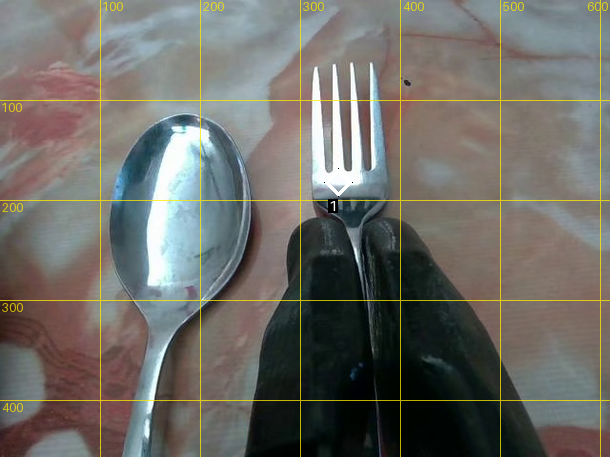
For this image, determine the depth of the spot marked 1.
11.5 cm.
